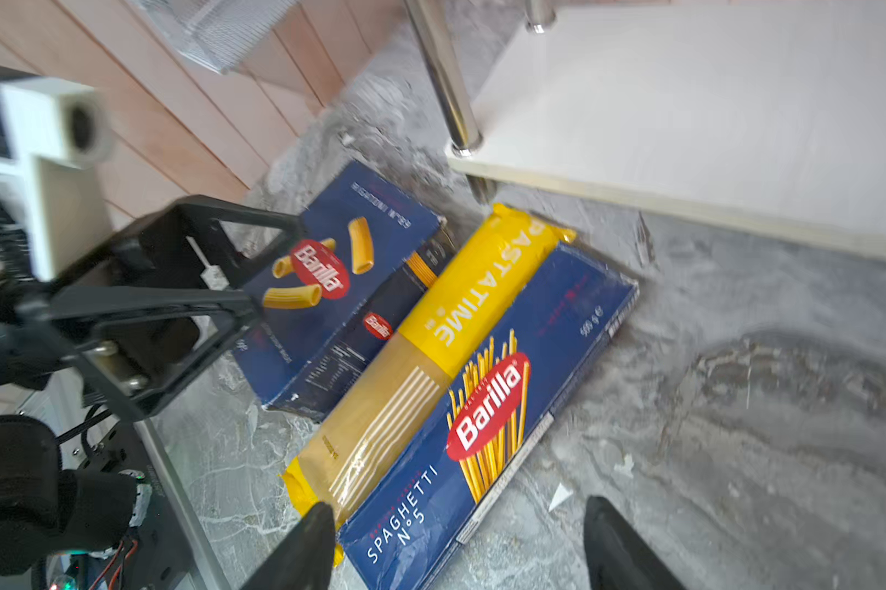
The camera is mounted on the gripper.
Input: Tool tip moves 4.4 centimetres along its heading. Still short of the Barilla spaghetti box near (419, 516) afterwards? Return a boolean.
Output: true
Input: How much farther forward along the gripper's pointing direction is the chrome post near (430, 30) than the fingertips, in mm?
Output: 242 millimetres
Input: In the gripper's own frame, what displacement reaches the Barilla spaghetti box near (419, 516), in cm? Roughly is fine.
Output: 2 centimetres left; 13 centimetres down; 10 centimetres forward
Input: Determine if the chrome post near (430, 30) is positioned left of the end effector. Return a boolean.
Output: true
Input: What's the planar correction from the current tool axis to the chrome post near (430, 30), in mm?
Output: 12 millimetres left; 135 millimetres up
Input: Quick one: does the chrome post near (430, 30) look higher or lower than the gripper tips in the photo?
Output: higher
